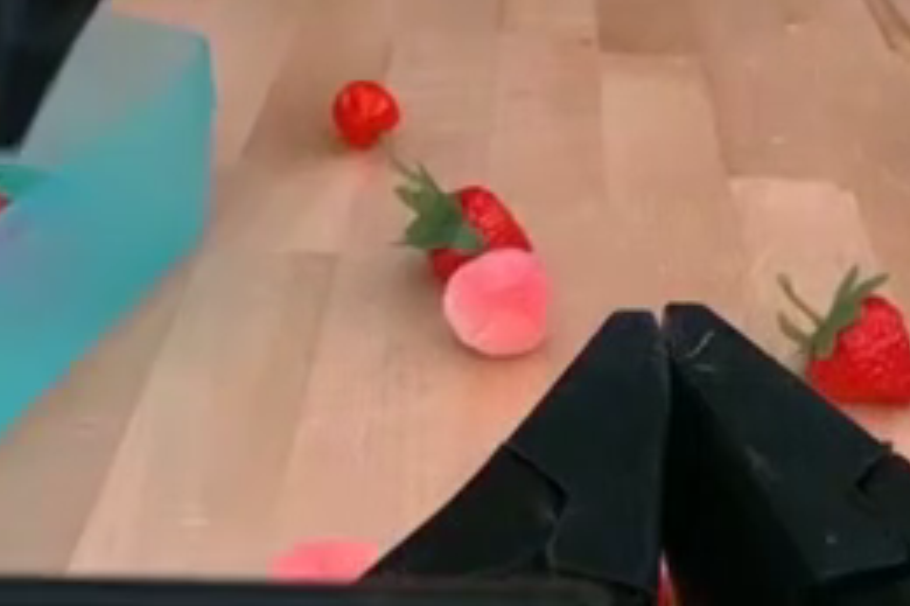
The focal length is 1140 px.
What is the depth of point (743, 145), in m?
0.47
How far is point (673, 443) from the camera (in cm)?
8.5
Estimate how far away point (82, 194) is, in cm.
31.7
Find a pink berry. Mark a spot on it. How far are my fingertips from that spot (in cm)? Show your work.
Where the fingertips would meet: pixel (661, 361), depth ≈ 11.0 cm
Pink berry: pixel (495, 288), depth ≈ 34.4 cm
Ahead = object depth - fingertip depth = 34.4 - 11.0 = 23.4 cm
Right of the fingertips ≈ -2.9 cm
Down from the fingertips ≈ 1.9 cm
Total distance = √(ahead² + right² + down²) = √(23.4² + (-2.9)² + 1.9²) = 23.7 cm
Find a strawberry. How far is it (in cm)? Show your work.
Position in the image: (862, 355)
Edge pixels: (804, 356), (902, 319)
Span in pixels = √((902 - 804)² + (356 - 319)²) = 105 px
Actual span ≈ 3.1 cm
Depth = focal length · actual span / span in pixels = 1140 · 3.1 / 105 = 33.7 cm
